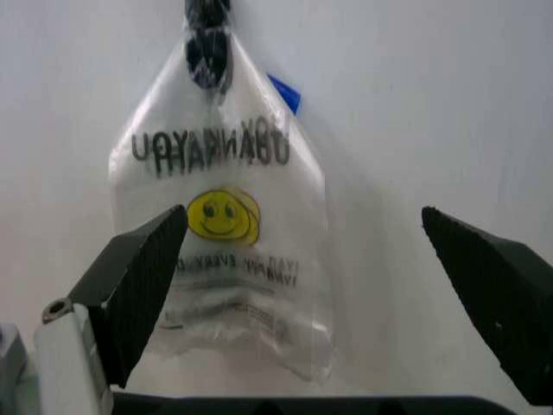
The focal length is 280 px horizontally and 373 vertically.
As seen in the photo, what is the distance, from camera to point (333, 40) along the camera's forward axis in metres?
0.37

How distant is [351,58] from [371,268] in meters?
0.23

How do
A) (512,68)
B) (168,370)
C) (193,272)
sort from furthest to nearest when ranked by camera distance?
(168,370) → (193,272) → (512,68)

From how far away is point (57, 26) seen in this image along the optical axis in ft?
1.44

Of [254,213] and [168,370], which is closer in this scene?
[254,213]

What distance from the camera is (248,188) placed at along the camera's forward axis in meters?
0.40

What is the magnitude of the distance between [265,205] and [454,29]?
0.29 meters

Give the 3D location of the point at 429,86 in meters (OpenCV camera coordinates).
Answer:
(0.203, -0.120, 0.361)

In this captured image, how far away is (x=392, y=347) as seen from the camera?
464mm

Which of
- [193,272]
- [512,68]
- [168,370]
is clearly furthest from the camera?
[168,370]

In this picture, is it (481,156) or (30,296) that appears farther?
(30,296)

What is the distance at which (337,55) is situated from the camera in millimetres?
373

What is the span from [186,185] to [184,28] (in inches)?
6.59

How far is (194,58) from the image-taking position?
384 mm

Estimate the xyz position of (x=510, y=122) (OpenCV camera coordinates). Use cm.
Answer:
(30.2, -8.4, 35.3)

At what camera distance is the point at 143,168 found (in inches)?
15.72

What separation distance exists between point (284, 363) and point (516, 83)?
41.3 cm

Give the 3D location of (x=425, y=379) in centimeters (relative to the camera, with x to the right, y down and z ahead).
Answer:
(25.6, 21.4, 46.8)

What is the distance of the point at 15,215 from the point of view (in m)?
0.55

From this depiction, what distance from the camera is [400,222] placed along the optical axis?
1.349 feet

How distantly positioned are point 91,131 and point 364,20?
451mm

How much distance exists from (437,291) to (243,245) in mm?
303
